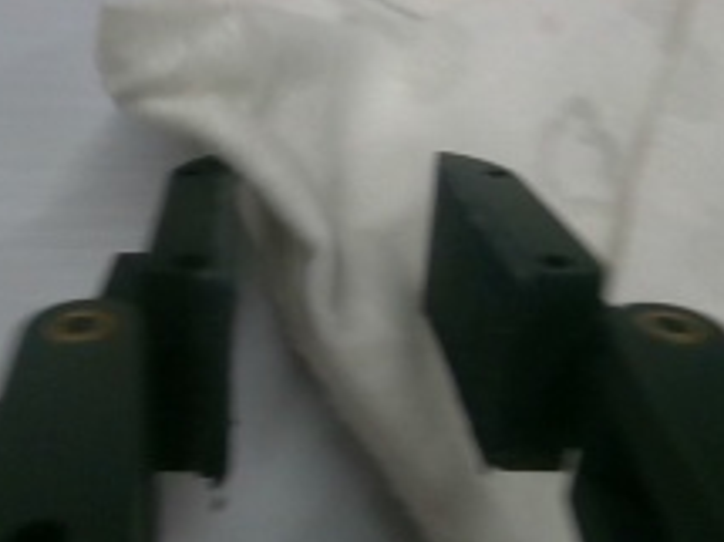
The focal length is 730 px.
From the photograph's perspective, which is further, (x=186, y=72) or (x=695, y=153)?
(x=695, y=153)

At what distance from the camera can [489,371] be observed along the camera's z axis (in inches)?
3.04

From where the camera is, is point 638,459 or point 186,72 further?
point 186,72

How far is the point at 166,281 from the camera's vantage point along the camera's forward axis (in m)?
0.07

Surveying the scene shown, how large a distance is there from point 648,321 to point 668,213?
0.05 metres

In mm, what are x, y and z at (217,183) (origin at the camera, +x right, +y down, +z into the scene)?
(-18, -11, 88)

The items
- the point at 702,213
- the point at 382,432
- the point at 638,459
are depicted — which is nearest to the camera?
the point at 638,459

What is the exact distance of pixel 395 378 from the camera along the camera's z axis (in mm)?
93

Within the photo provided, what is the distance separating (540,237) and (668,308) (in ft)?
0.05

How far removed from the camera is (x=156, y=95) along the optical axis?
0.312ft

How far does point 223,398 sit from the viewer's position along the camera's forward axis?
7.2 centimetres

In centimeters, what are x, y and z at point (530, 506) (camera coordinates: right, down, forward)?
(2.0, 2.9, 9.2)

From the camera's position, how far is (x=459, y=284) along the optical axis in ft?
0.28

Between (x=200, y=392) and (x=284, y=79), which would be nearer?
(x=200, y=392)

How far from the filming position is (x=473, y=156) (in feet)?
0.35

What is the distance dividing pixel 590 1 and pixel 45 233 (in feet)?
0.31

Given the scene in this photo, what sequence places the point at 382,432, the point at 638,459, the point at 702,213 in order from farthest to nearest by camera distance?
1. the point at 702,213
2. the point at 382,432
3. the point at 638,459

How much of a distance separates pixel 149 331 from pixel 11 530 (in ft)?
0.09

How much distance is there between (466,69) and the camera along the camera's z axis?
0.11 meters

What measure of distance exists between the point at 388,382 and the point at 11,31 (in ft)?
0.26

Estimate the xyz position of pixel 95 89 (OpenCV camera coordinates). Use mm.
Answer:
(-42, -29, 111)

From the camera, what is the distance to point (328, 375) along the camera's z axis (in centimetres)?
9.4
